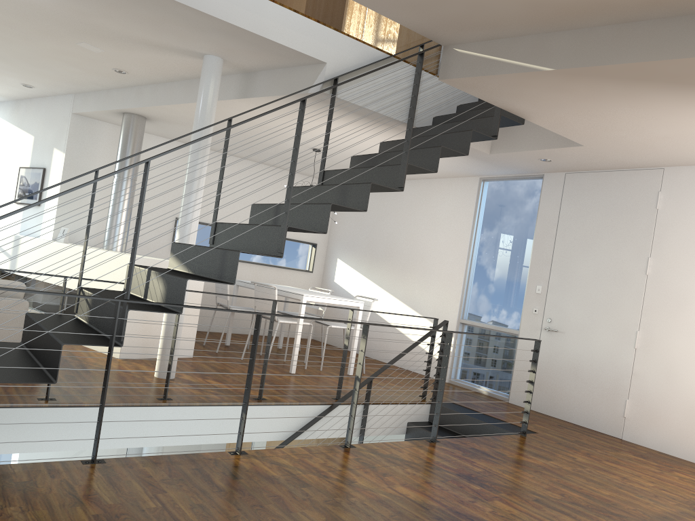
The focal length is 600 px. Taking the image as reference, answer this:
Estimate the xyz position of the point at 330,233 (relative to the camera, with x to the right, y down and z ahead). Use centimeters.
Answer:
(-24, -59, 839)

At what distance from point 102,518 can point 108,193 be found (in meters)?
5.18

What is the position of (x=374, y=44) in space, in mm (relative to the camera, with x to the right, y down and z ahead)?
(202, -1745, 4526)

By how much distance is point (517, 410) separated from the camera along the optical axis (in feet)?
17.6

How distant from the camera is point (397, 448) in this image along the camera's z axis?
3522 mm

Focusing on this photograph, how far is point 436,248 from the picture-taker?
22.0 ft

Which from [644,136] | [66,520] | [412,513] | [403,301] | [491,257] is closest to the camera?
[66,520]

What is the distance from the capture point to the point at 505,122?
4.12m

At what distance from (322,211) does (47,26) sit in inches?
106

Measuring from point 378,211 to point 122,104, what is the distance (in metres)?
3.25

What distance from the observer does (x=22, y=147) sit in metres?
6.91

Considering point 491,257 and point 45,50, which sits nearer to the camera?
point 45,50

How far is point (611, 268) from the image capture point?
16.5 ft

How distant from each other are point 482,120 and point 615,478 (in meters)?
2.42

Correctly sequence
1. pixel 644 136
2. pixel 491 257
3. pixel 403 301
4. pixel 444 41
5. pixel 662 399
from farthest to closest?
pixel 403 301 > pixel 491 257 > pixel 662 399 > pixel 644 136 > pixel 444 41

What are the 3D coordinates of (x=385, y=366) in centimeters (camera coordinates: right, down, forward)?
(30, 71, 475)

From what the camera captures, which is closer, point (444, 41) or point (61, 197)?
point (444, 41)

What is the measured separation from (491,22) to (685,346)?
2891 millimetres

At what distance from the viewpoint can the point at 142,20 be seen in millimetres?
3944

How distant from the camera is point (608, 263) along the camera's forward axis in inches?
199

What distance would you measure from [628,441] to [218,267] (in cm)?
359

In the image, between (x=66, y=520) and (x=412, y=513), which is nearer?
(x=66, y=520)

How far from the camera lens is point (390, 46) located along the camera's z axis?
15.2 ft
